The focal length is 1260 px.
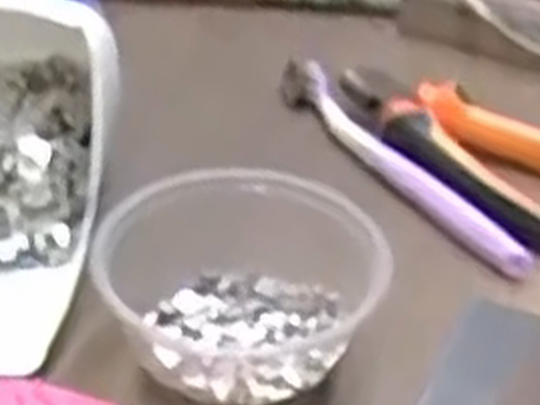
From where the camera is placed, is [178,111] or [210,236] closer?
[210,236]

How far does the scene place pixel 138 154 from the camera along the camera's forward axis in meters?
0.642

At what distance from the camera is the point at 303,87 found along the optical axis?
638 mm

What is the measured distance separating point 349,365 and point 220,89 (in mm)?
231

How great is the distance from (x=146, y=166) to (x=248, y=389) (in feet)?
0.696

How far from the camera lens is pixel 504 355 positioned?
0.487m

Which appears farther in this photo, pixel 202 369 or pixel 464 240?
pixel 464 240

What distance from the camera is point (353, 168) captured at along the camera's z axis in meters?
0.603

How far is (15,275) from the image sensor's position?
50.9 cm

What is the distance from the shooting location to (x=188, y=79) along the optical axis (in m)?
0.675

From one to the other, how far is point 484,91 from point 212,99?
0.153 m

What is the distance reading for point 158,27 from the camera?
2.271 ft

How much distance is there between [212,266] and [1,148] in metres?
0.107

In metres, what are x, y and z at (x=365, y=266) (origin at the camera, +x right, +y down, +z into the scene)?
(0.037, 0.025, 0.487)

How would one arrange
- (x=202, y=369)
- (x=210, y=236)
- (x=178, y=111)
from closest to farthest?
(x=202, y=369) → (x=210, y=236) → (x=178, y=111)

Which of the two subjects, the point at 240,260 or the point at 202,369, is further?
the point at 240,260

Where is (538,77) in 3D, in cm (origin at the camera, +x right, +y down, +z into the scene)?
(14.3, -6.6, 68.5)

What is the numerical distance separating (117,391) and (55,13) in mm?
166

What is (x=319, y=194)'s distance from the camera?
0.492 metres

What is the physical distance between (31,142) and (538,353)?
0.227 m

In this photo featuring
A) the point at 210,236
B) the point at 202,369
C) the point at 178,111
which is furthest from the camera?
the point at 178,111

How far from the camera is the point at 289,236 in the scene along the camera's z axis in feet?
1.638

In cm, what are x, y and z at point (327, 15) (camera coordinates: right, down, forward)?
(3.2, -10.5, 72.2)
